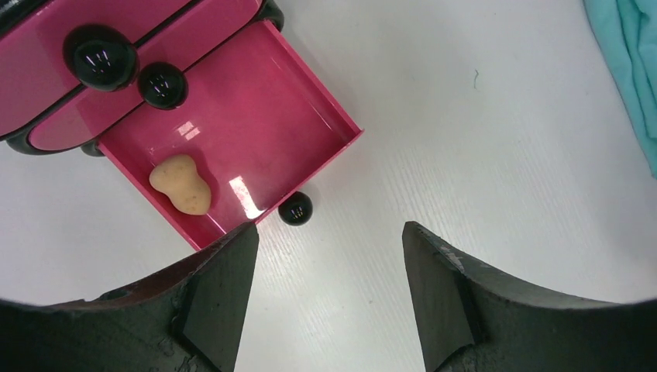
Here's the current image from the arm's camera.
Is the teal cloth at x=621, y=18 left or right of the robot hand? Right, I think.
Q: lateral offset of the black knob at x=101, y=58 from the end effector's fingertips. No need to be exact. 104 mm to the left, more or less.
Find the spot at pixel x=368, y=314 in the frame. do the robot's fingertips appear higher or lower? In the frame, the robot's fingertips appear higher than the spot at pixel x=368, y=314.
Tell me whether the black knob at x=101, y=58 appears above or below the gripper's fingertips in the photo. In the photo, the black knob at x=101, y=58 is above the gripper's fingertips.
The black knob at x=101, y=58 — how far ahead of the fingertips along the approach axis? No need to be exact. 63 mm from the fingertips.
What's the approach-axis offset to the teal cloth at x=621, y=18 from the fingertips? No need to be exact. Approximately 220 mm.
